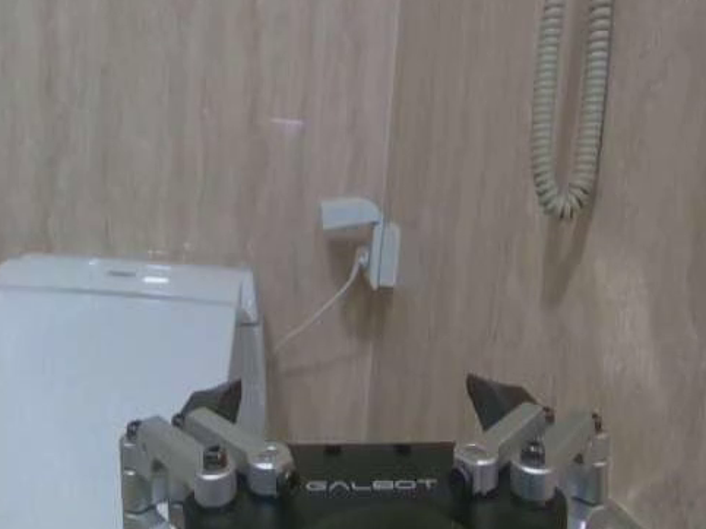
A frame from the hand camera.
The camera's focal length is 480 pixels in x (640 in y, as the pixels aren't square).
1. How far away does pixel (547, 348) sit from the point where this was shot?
47.0cm
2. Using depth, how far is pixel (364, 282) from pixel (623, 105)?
65.9cm
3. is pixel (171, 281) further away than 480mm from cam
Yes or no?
yes
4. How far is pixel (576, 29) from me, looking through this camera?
44.4cm
